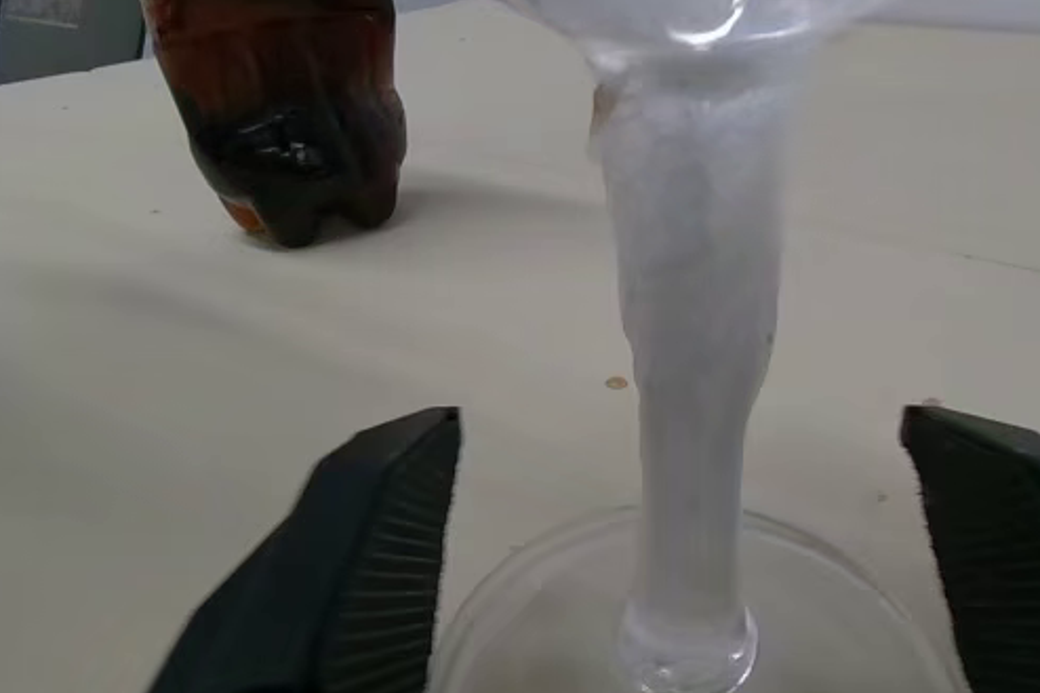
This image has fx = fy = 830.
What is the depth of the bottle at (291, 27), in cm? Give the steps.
True span ≈ 7.4 cm
Edge pixels: (159, 61), (392, 3)
Span in the image = √((392 − 159)² + (61 − 3)²) = 240 px
Distance from the camera = focal length × true span ÷ span in the image = 830 × 7.4 ÷ 240 = 25.6 cm
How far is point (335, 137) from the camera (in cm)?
27.0
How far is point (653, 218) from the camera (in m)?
0.071
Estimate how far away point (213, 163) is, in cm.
26.3
